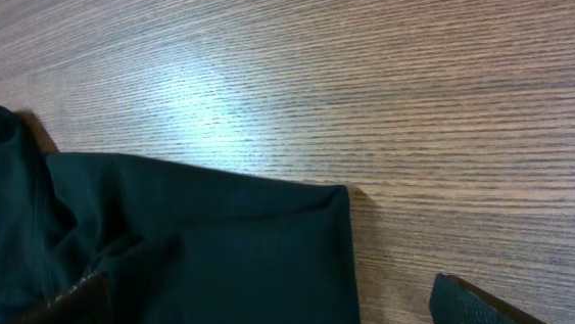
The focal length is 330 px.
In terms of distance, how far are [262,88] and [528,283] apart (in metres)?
0.153

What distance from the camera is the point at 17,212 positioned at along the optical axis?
0.793ft

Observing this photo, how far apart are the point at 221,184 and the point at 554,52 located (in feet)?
0.539

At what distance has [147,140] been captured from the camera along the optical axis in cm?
21.6

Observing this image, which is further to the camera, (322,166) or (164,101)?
(164,101)

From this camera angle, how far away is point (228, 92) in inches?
7.56

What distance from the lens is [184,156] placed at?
20.5 centimetres

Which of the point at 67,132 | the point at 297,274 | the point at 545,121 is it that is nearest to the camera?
the point at 545,121

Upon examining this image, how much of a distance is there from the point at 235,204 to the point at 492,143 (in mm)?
127

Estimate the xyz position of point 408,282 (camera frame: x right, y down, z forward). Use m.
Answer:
(0.057, 0.057, 0.156)

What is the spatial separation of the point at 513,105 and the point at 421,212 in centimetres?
5.8

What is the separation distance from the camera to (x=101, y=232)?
0.208m

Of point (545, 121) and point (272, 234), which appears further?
point (272, 234)

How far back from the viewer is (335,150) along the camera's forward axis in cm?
16.9

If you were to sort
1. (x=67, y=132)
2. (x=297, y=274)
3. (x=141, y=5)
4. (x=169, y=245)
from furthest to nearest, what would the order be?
(x=67, y=132) → (x=141, y=5) → (x=169, y=245) → (x=297, y=274)

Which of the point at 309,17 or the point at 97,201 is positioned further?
the point at 97,201

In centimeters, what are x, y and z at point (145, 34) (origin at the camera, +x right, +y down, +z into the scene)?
(-9.3, -8.4, 21.5)

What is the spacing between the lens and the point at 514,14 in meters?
0.139

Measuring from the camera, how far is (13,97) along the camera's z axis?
0.895ft

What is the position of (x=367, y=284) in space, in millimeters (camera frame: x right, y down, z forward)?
(39, 61, 164)

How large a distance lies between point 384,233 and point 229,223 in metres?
0.082

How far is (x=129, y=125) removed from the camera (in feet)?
0.729

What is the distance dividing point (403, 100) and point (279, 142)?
0.217ft
